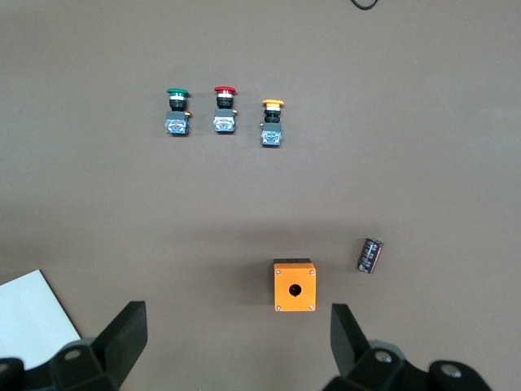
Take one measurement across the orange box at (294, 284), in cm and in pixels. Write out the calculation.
Physical size ~ 7.1 cm
Edges: (274, 285), (315, 284)
Apparent size = sqrt((315 - 274)**2 + (285 - 284)**2) = 41 px
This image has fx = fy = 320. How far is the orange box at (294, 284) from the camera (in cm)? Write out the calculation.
Depth = focal length * physical size / apparent size = 320 * 7.1 / 41 = 55.4 cm
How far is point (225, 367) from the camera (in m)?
0.636
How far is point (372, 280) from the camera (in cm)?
61.7
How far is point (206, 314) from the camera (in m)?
0.624
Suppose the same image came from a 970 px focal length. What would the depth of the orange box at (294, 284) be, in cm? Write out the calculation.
Depth = focal length * physical size / apparent size = 970 * 7.1 / 41 = 168.0 cm
